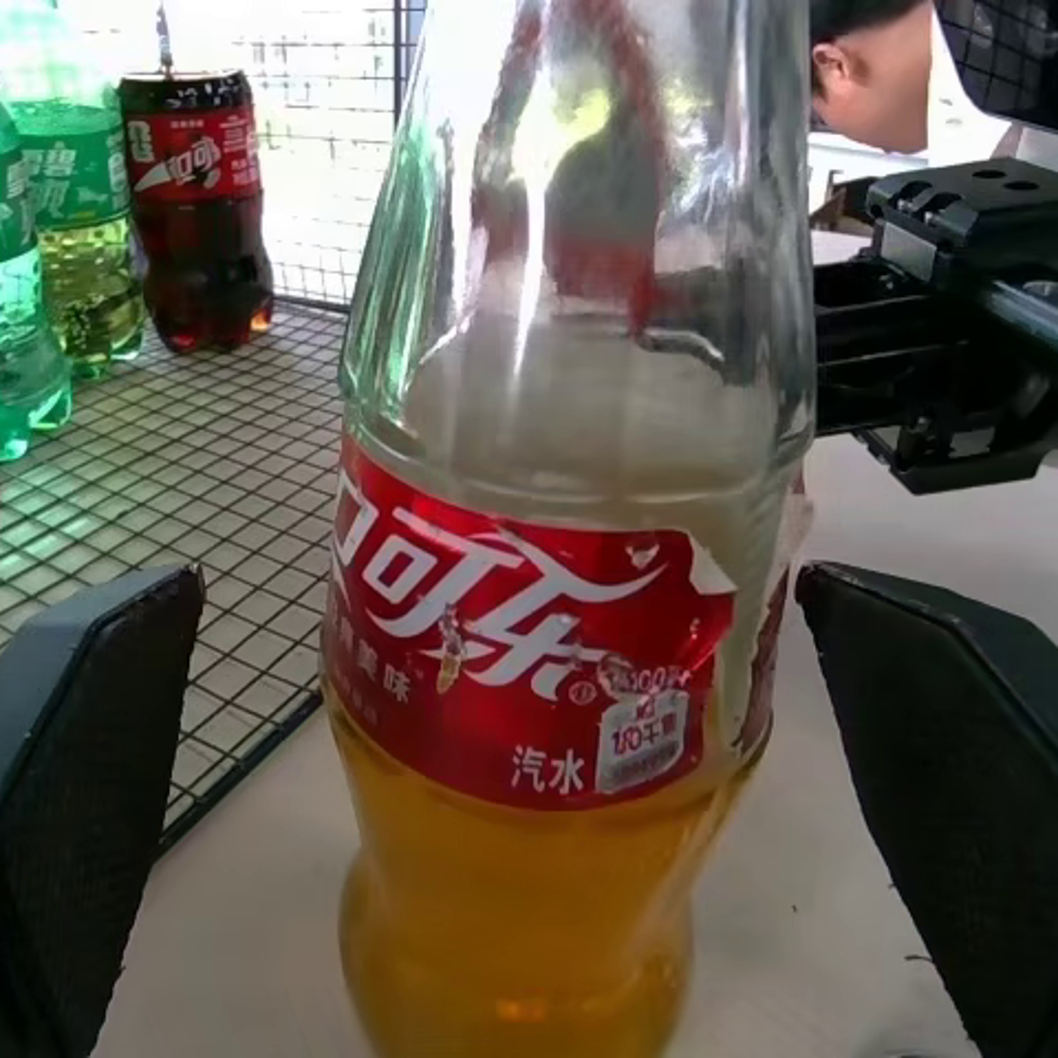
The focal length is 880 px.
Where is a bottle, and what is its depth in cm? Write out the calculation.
Pixel: (541, 594)
Edges: (338, 512), (775, 544)
Span in the image = √((775 − 338)² + (544 − 512)²) = 438 px
True span ≈ 4.6 cm
Distance from the camera = focal length × true span ÷ span in the image = 880 × 4.6 ÷ 438 = 9.2 cm
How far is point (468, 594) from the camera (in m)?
0.089
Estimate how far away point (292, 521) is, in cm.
28.0
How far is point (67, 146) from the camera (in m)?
0.329
